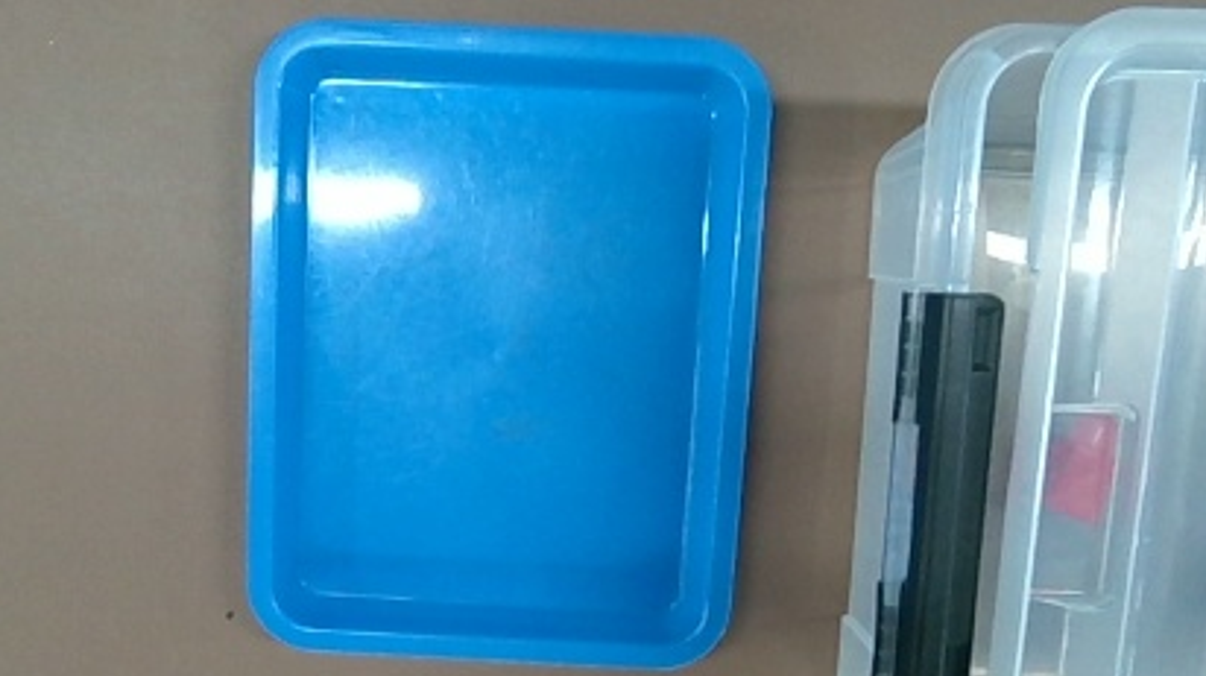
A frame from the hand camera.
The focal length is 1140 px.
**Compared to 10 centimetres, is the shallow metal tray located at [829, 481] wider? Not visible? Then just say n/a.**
n/a

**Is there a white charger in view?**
no

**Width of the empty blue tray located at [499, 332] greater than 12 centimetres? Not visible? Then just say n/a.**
yes

